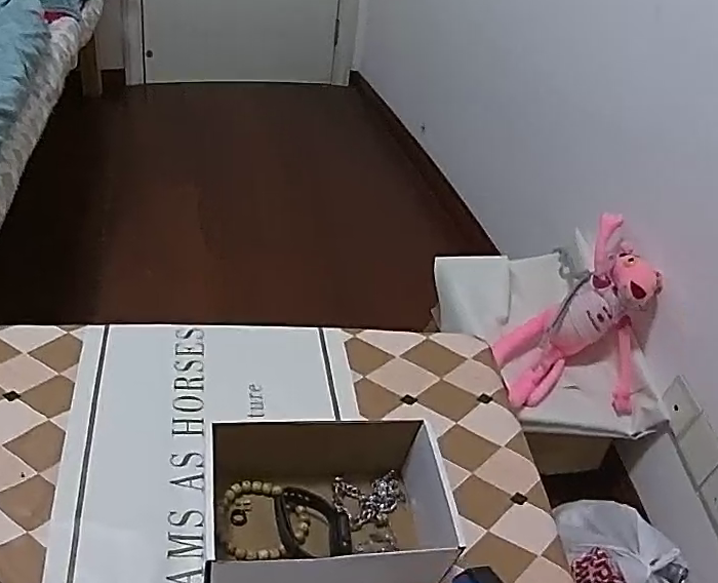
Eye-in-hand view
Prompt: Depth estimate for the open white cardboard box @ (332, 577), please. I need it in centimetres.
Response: 40.7 cm

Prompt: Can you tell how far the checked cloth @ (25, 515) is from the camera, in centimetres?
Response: 42.6 cm

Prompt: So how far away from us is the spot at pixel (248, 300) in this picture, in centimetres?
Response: 141.2 cm

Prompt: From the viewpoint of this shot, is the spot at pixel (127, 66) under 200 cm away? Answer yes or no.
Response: no

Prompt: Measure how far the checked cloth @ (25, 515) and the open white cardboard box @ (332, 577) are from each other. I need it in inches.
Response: 9.9 in

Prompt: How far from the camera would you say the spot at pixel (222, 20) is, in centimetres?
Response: 235.7 cm

